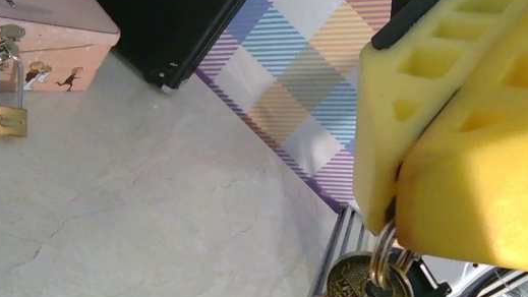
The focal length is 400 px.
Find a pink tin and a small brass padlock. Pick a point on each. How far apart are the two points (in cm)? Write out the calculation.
Pink tin: at (40, 35), depth: about 36.1 cm
Small brass padlock: at (6, 116), depth: about 34.8 cm
Gap across the image: about 8.0 cm
Depth gap = 36.1 - 34.8 = 1.3 cm
Straight-line distance = sqrt(gap across the image^2 + depth gap^2) = sqrt(8.0^2 + 1.3^2) = 8.1 cm
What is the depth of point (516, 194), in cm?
5.6
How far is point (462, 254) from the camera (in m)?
0.060
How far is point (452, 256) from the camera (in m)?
0.060
